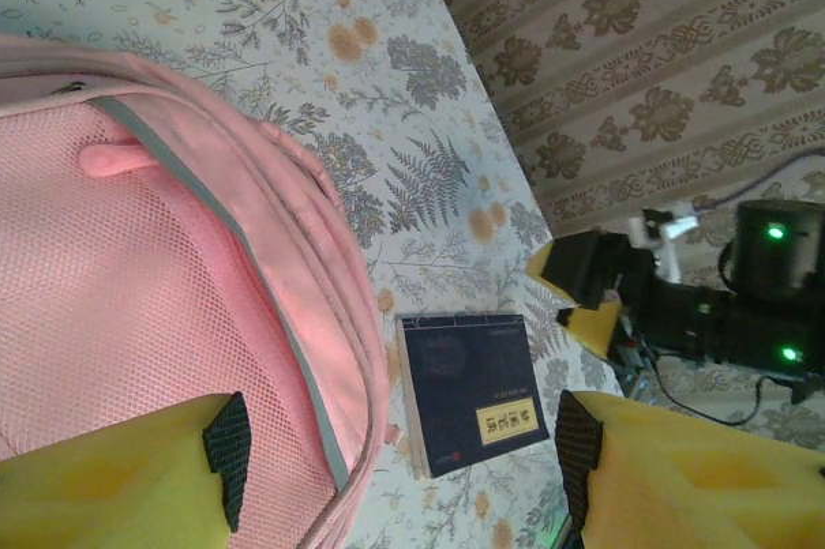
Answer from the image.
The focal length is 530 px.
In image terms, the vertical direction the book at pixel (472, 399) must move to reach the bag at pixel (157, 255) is up.
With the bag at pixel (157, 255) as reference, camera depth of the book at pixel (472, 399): farther.
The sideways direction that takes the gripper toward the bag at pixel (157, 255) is left.
